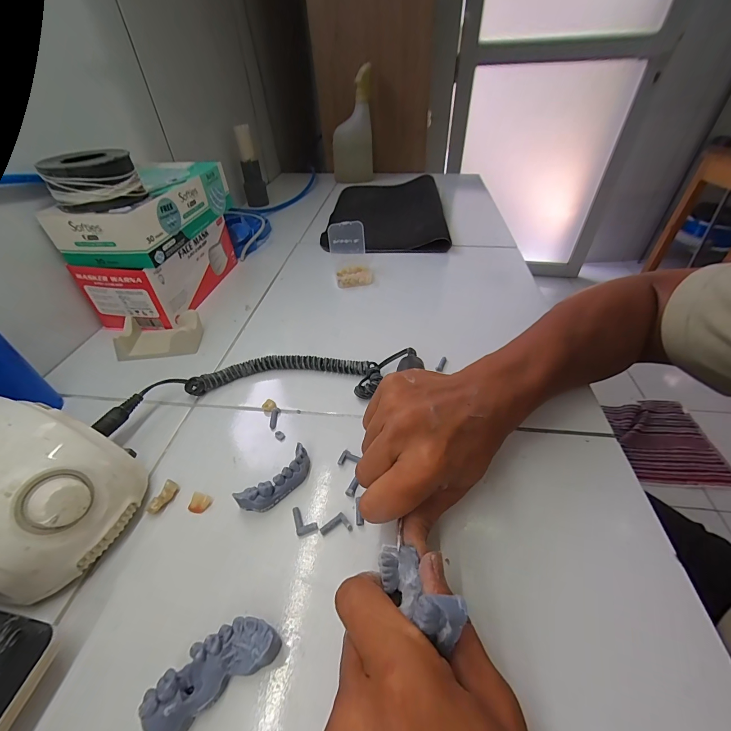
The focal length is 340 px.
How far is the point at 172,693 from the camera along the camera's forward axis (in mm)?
172

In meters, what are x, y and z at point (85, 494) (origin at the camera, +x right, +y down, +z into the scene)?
(-0.180, 0.083, 0.216)

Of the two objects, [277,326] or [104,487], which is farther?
[277,326]

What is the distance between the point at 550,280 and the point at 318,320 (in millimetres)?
1726

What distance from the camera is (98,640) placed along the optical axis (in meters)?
0.202

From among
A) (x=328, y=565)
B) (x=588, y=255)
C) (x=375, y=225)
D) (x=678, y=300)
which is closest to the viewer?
(x=328, y=565)

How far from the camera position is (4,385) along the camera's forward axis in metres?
0.298

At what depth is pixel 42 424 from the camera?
0.235m

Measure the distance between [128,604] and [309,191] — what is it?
87.6 centimetres

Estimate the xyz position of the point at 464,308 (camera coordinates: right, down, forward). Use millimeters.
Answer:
(206, -119, 698)

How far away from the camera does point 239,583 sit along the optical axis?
8.93 inches

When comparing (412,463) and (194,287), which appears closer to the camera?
(412,463)

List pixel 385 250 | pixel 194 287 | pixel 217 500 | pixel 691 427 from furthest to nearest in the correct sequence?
pixel 691 427
pixel 385 250
pixel 194 287
pixel 217 500

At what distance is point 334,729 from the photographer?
0.133 metres

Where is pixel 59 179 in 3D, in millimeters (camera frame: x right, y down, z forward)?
(-289, -175, 317)

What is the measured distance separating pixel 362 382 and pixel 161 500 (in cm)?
19.9

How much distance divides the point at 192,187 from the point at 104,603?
42.7cm

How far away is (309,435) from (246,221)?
1.507ft

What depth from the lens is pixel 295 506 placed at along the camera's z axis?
263 mm

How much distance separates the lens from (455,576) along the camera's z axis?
228mm

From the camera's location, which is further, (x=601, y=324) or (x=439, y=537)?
(x=601, y=324)

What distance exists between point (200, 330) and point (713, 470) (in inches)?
57.53

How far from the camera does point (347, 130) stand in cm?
80.7
